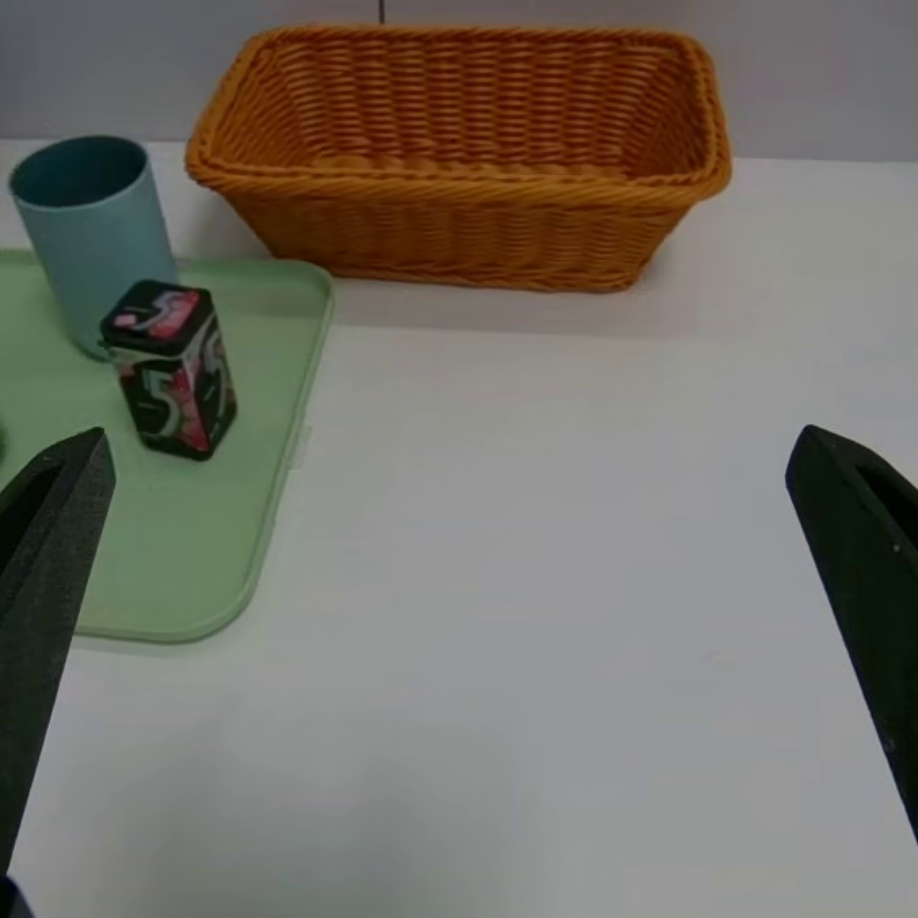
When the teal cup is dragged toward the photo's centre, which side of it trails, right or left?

left

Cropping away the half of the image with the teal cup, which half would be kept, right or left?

right

